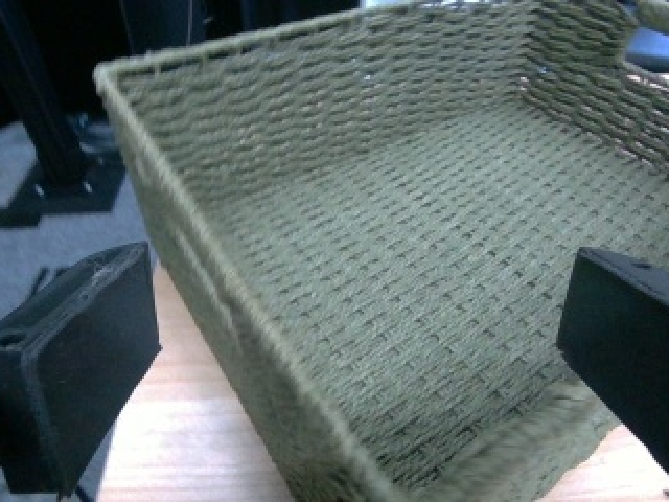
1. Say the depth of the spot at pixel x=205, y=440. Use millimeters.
221 mm
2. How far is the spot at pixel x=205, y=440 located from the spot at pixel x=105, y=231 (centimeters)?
110.4 cm
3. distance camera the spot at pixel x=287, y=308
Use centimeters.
27.6 cm
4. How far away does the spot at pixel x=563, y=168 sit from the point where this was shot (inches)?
15.1 in
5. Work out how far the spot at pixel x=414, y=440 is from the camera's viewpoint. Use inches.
8.8 in
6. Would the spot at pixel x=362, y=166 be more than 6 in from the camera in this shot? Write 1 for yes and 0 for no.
1
